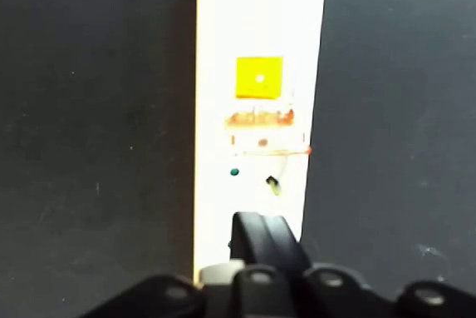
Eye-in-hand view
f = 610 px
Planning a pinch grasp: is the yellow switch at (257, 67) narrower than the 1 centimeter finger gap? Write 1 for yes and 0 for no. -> 0
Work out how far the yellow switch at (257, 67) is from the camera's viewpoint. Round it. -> The depth is 28 centimeters.
